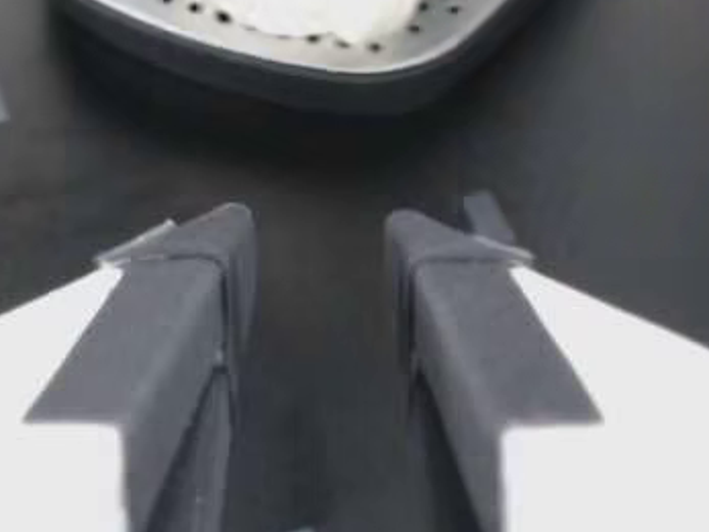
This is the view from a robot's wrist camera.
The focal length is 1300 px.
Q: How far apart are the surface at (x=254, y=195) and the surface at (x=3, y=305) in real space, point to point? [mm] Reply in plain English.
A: The distance from the surface at (x=254, y=195) to the surface at (x=3, y=305) is 80 mm.
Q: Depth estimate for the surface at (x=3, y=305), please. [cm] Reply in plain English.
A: Seen from the camera, the surface at (x=3, y=305) lies at a depth of 36.5 cm.
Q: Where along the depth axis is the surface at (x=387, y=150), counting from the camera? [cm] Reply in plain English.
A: The surface at (x=387, y=150) has a depth from the camera of 40.1 cm.
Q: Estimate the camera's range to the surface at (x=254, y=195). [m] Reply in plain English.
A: In this image, the depth of the surface at (x=254, y=195) is roughly 0.390 m.
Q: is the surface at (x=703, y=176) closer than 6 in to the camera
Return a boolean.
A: false
